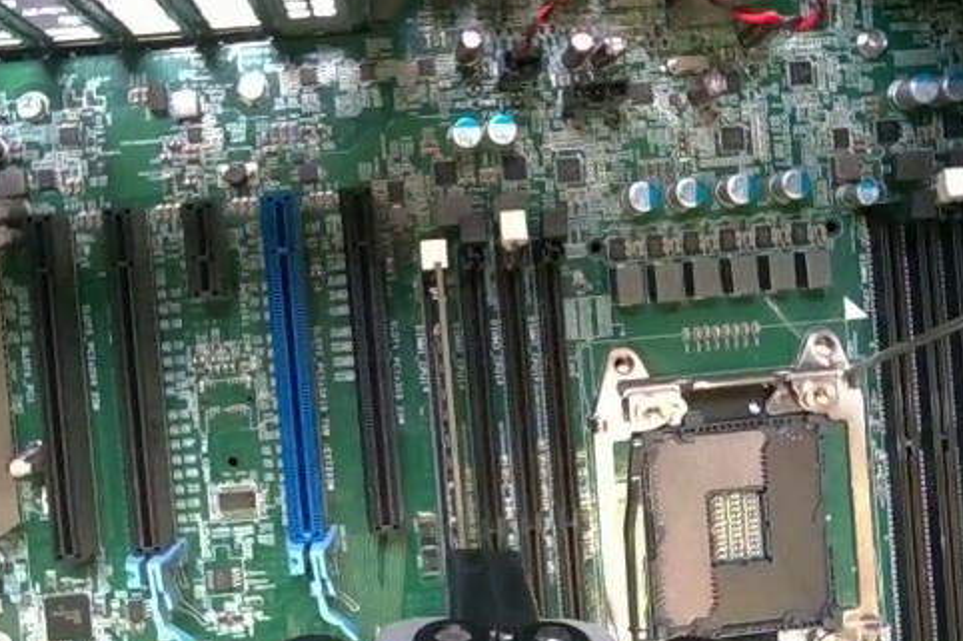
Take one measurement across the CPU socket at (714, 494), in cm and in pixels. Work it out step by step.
Physical size ≈ 7.8 cm
Endpoints: (596, 503), (871, 484)
Size in pixels = sqrt((871 - 596)^2 + (503 - 484)^2) = 276 px
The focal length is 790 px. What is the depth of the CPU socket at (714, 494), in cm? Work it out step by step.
Depth = focal length * physical size / size in pixels = 790 * 7.8 / 276 = 22.3 cm
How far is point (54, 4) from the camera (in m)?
0.180
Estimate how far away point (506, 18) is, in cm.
21.3
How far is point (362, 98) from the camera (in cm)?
21.3
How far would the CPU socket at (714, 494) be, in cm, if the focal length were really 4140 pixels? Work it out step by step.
Depth = focal length * physical size / size in pixels = 4140 * 7.8 / 276 = 117.0 cm
